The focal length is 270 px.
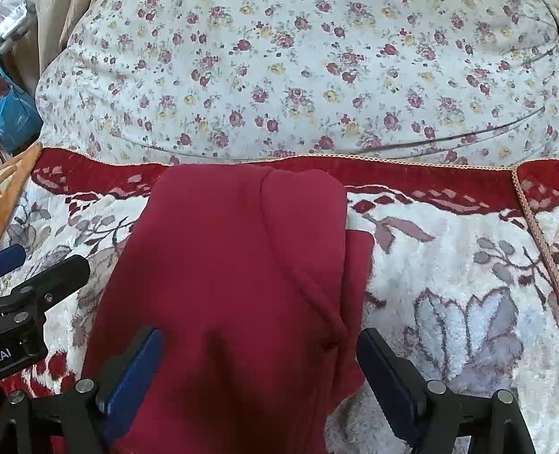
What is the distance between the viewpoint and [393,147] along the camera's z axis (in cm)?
39.9

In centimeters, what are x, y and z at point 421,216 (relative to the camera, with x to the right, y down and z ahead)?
(16.8, -1.6, 28.9)

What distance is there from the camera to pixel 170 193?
227 mm

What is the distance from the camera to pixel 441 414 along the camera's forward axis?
5.1 cm

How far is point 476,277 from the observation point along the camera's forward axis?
0.21 metres

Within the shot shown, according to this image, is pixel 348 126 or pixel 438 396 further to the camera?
pixel 348 126

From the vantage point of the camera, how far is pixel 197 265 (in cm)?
17.5

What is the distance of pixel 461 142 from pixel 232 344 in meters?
0.46

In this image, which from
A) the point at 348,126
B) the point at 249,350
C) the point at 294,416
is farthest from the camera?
the point at 348,126

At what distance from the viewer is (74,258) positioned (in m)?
0.12

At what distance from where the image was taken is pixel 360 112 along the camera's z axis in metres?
0.40

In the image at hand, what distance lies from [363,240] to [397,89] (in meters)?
0.31

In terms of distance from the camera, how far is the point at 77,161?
49.6cm

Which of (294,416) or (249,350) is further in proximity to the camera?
(249,350)

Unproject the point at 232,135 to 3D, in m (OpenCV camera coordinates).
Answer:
(-0.080, -0.162, 0.456)

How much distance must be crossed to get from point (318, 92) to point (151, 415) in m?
0.46

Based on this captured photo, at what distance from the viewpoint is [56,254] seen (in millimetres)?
289

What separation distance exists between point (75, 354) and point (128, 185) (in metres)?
0.32

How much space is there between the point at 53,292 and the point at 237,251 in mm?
116

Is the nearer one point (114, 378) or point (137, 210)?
point (114, 378)

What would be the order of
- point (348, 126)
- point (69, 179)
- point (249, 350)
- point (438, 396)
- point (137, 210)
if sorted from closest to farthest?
point (438, 396) → point (249, 350) → point (137, 210) → point (348, 126) → point (69, 179)

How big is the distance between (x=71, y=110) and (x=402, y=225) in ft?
2.63

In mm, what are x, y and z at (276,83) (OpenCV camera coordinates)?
(-2, -244, 413)
